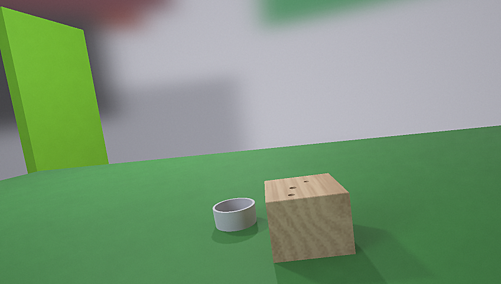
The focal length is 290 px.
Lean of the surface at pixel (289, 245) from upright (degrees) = 0
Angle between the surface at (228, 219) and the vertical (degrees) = 2
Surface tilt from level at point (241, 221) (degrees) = 87
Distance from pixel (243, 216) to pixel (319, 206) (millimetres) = 98
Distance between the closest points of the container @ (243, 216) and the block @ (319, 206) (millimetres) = 21
